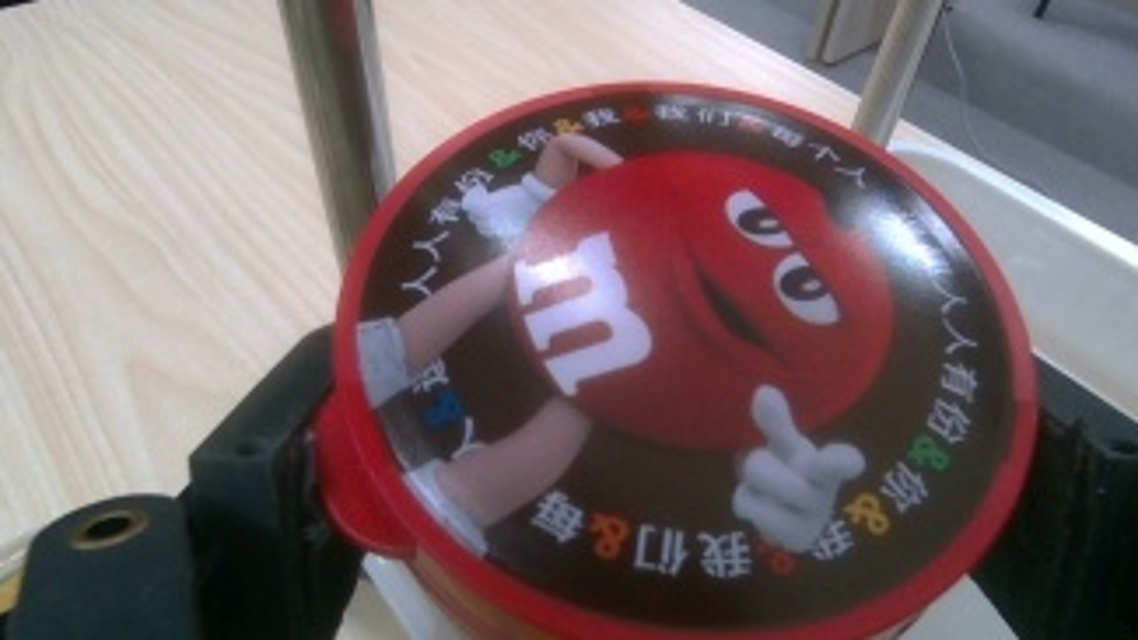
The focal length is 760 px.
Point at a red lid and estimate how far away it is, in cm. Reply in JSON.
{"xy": [684, 361], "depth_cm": 7.1}
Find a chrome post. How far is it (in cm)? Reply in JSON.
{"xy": [323, 61], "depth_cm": 10.1}
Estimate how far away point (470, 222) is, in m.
0.08
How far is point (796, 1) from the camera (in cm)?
197.5
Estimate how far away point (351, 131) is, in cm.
10.8
